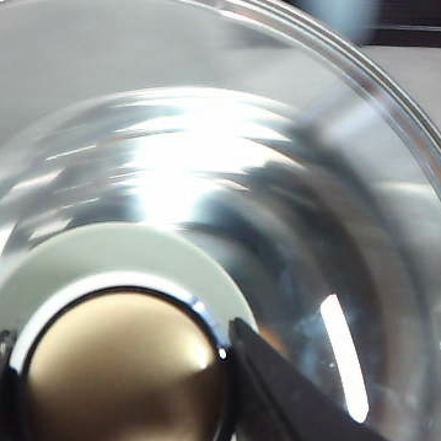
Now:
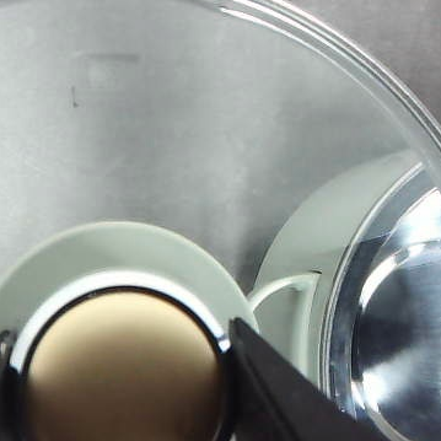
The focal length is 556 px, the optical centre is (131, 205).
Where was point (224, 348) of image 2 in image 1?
on the gripper
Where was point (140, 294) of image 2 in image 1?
moved
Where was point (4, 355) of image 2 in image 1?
on the gripper
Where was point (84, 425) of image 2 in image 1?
moved
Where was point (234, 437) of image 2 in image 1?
on the gripper
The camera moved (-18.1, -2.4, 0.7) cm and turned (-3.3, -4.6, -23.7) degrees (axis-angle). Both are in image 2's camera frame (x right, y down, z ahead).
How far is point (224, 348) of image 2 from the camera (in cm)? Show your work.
Match in image 1: it moves with the camera, so can't triangulate
Estimated depth ~ 10.9 cm
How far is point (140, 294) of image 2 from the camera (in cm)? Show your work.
Match in image 1: it moved, so can't triangulate
Estimated depth ~ 11.3 cm
